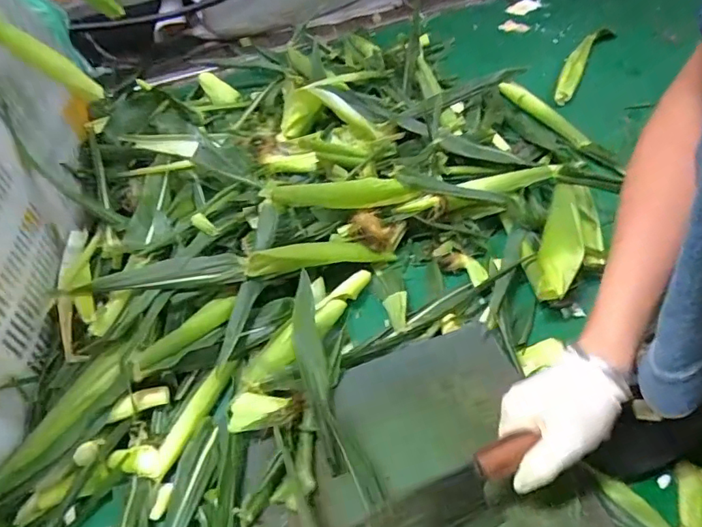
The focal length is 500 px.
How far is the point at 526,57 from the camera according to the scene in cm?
92.3

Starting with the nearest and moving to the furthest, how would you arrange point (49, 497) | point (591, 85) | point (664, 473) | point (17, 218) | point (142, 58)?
point (664, 473) < point (49, 497) < point (17, 218) < point (591, 85) < point (142, 58)

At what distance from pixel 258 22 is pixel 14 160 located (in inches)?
25.25

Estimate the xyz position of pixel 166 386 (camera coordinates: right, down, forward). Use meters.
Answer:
(-0.208, 0.138, 0.573)

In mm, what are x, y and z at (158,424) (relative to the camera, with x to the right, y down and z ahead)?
(-216, 180, 570)

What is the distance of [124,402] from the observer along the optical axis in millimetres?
552

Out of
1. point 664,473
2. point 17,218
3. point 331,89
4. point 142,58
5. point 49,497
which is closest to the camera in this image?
point 664,473

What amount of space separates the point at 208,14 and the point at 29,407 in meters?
0.78

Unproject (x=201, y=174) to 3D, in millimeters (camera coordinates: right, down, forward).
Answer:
(-207, -124, 690)

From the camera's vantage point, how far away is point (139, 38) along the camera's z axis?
39.35 inches

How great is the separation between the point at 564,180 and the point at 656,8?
0.62 meters

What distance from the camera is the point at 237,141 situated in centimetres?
68.5

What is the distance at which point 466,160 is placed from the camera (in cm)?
69.8

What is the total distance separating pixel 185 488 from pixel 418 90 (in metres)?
0.65

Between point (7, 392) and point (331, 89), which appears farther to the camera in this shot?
point (331, 89)

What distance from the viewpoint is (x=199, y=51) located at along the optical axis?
107.4cm

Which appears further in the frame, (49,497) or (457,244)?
(457,244)

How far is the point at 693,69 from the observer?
1.151 ft

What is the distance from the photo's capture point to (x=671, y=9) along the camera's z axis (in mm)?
957

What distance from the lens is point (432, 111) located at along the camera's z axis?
0.72m

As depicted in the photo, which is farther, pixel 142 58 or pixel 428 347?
pixel 142 58

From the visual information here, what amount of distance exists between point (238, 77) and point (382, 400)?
727 millimetres

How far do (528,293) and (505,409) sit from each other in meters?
0.24
